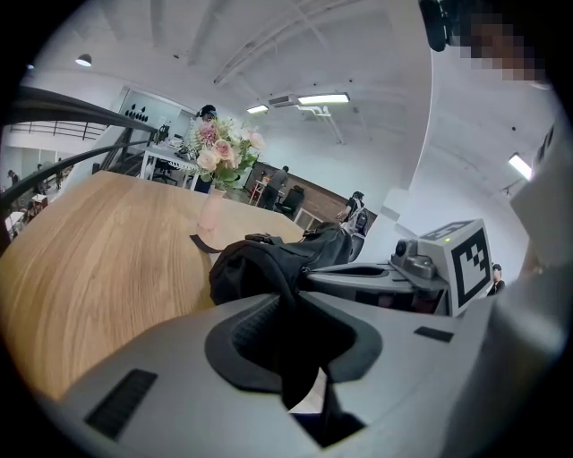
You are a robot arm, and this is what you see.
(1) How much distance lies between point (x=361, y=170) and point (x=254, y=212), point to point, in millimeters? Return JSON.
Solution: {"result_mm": 3120}
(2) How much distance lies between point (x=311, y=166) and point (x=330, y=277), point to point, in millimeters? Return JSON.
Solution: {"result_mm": 4018}
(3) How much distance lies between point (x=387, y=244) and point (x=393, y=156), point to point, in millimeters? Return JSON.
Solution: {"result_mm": 2001}
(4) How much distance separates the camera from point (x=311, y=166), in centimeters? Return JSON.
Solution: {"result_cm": 365.5}
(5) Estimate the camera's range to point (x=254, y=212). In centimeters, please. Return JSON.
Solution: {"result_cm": 78.9}
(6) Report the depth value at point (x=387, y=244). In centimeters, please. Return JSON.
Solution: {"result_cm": 239.4}
